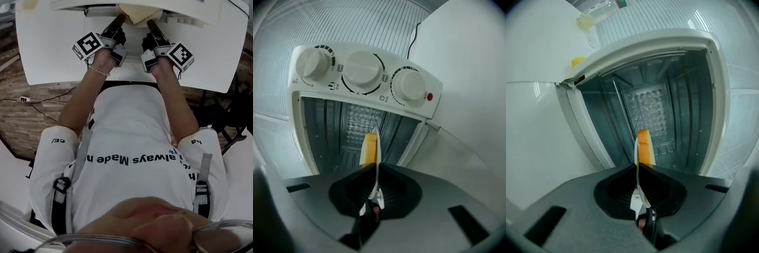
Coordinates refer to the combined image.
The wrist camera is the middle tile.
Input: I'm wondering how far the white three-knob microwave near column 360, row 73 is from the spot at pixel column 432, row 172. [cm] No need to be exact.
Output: Roughly 20 centimeters.
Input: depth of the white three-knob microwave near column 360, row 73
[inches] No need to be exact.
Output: The camera is 3 inches from the white three-knob microwave near column 360, row 73.
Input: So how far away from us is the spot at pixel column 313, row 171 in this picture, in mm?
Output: That's 140 millimeters.
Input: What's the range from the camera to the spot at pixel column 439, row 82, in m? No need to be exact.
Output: It's about 0.10 meters away.
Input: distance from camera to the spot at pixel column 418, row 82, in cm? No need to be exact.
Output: Depth: 8 centimeters.
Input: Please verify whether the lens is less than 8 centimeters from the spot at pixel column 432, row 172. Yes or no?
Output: no
